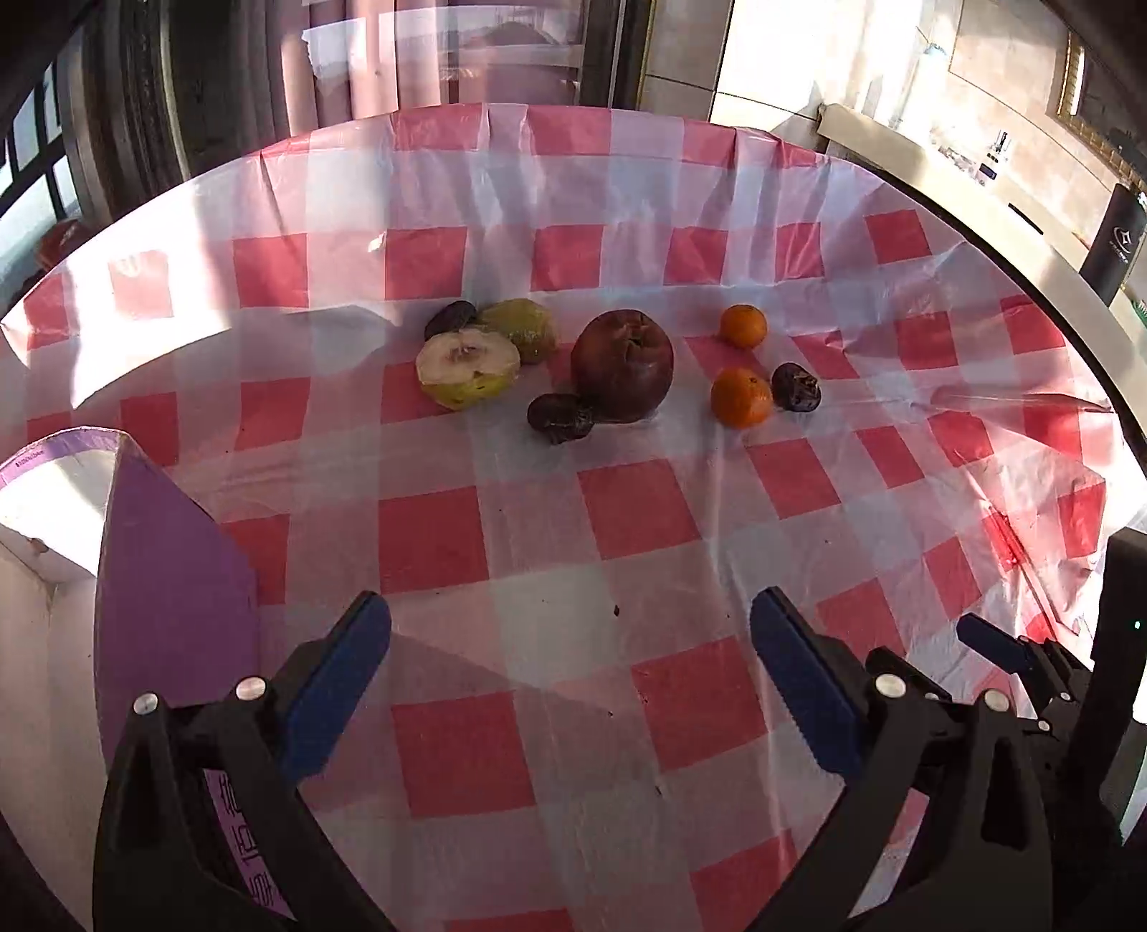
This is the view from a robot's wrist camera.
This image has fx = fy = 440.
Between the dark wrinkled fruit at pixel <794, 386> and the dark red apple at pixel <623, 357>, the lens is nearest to the dark red apple.
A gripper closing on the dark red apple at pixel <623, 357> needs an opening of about 60 millimetres.
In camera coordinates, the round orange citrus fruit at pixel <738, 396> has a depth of 262 millimetres.
